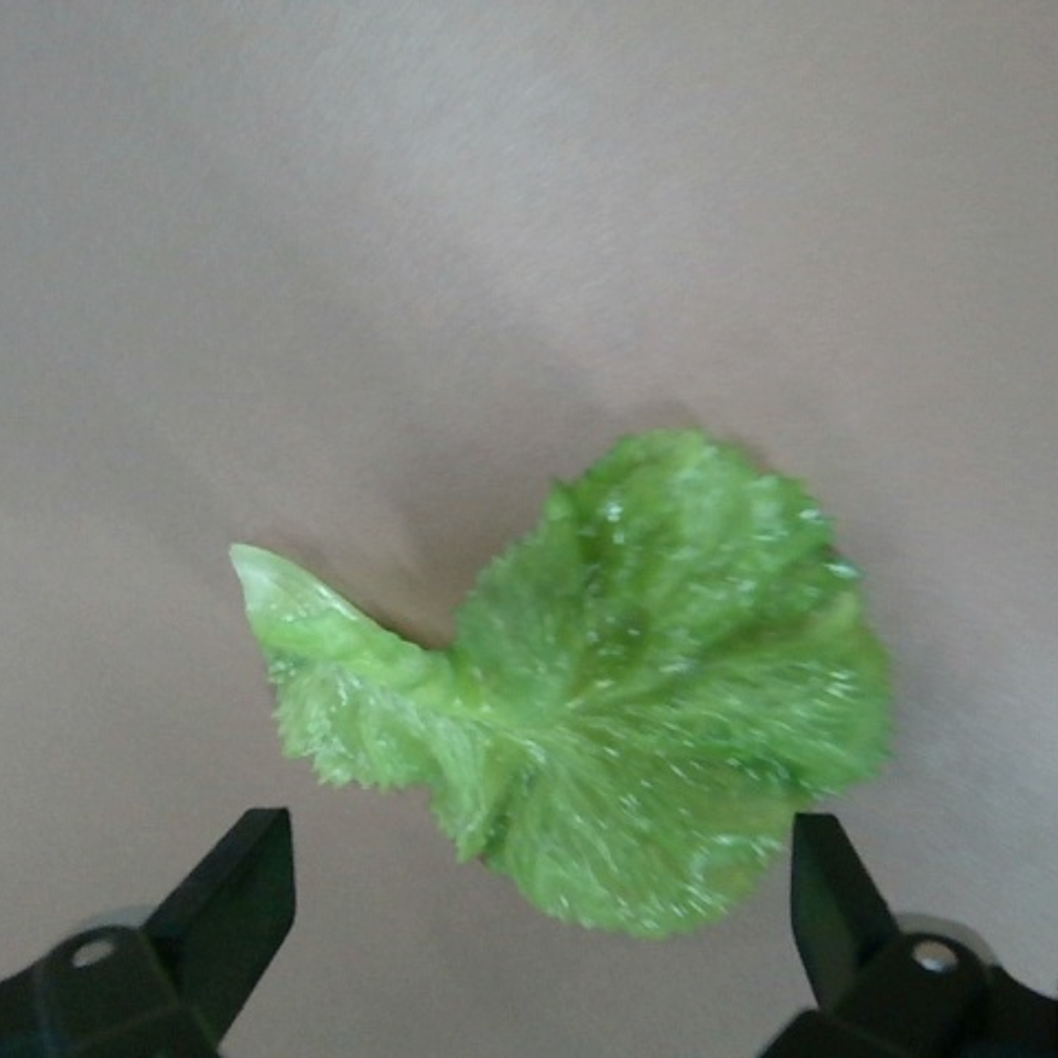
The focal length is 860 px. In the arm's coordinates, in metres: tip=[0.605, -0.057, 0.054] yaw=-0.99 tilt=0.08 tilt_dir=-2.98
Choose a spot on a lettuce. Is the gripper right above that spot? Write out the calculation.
Lettuce: at (611, 684)
Spot straight below the gripper: (562, 745)
Gap right in the picture ≈ 0.013 m
Gap up in the picture ≈ 0.016 m
Picture right, in the arm's axes = (cos(yaw), sin(yaw)) = (cos(-0.99), sin(-0.99)) = (0.549, -0.836)
Picture up, in the arm's axes = (-sin(yaw), cos(yaw)) = (0.836, 0.549)
Move = gap right × picture right + gap up × picture up = 0.013 × (0.549, -0.836) + 0.016 × (0.836, 0.549) = (0.021, -0.002) m
Goal = tip + move = (0.605, -0.057) + (0.021, -0.002) = (0.626, -0.059) m
Length of the move = √(0.021² + (-0.002)²) = 0.021 m
Lined up (within 0.02 m)? 0.021 ≥ 0.02, so no
